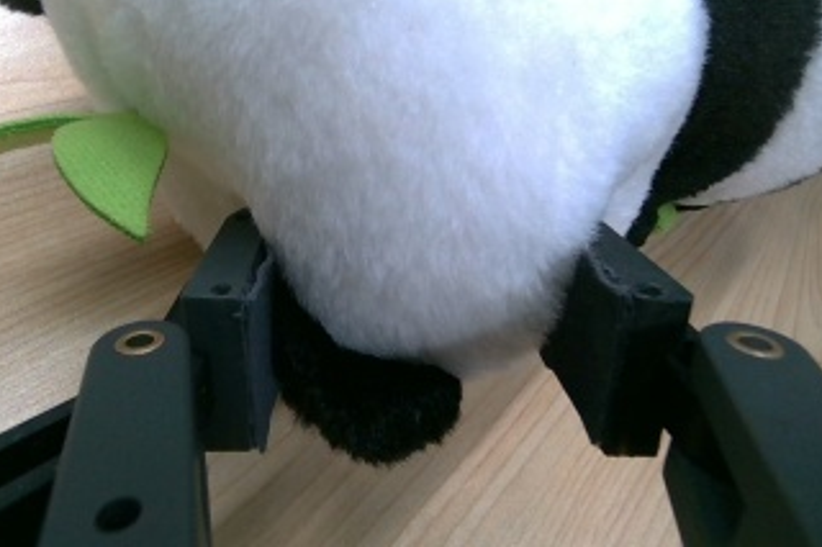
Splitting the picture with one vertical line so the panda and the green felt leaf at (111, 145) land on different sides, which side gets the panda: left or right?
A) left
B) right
B
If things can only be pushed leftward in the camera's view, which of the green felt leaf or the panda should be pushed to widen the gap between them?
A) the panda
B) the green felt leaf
B
